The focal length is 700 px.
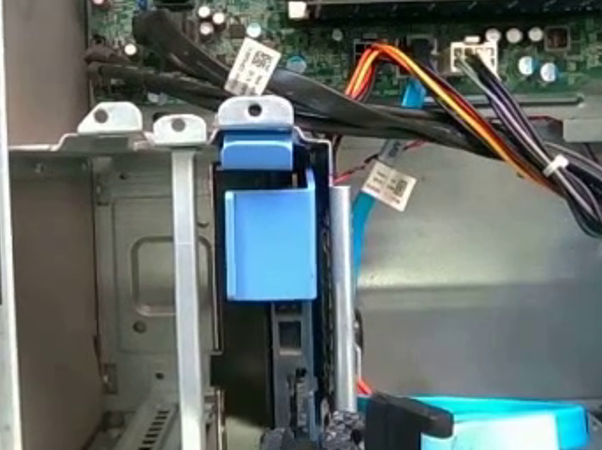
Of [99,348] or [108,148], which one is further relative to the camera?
[99,348]

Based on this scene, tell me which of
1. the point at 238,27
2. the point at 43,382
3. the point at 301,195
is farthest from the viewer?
the point at 238,27

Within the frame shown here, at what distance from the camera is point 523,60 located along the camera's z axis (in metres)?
0.29

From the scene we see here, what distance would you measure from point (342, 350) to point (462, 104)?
0.11 meters

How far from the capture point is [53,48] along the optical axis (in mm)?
242

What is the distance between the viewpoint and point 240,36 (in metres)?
0.29

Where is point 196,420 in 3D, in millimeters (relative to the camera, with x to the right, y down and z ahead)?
(-26, 48, 171)

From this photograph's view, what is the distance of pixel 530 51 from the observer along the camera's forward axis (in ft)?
0.98

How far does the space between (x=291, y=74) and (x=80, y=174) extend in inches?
4.44

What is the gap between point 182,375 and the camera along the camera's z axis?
0.17m

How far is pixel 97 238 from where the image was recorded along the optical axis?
1.035 feet

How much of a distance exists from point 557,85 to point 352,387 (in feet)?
0.61

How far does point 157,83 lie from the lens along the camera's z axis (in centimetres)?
24.8

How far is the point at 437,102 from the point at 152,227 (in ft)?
0.46

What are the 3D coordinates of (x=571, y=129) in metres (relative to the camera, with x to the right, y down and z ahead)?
(0.119, -0.043, 0.312)

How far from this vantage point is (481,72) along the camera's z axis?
0.27 meters

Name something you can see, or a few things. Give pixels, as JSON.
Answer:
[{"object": "light-blue flat data cable", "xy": [495, 433]}]

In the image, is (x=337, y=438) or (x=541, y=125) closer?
(x=337, y=438)
